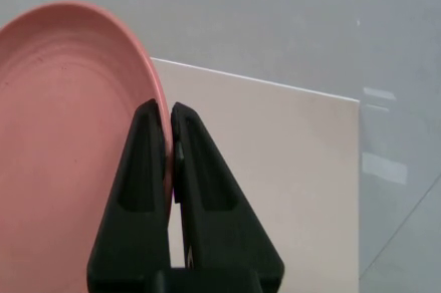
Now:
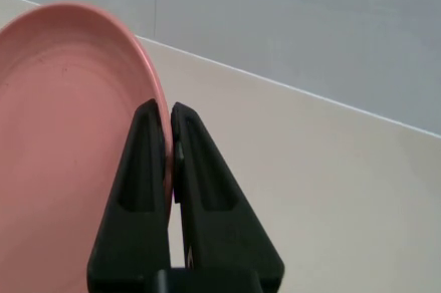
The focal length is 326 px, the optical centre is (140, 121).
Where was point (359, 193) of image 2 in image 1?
[266, 161]
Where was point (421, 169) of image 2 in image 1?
[319, 130]
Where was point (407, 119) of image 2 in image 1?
[308, 87]
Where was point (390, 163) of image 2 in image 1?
[293, 129]
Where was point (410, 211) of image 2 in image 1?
[310, 170]
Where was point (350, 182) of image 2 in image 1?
[258, 152]
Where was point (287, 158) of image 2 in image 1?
hidden
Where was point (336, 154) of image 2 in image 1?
[246, 128]
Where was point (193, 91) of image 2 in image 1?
hidden
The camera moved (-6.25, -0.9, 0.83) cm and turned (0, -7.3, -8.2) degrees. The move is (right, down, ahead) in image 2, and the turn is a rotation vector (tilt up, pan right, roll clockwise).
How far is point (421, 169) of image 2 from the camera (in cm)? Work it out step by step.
Match in image 1: (319, 130)
Lens distortion: too large to triangulate
Depth by eye ~ 44.2 cm
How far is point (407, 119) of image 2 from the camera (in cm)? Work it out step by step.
Match in image 1: (308, 87)
Lens distortion: too large to triangulate
Depth by eye ~ 53.1 cm
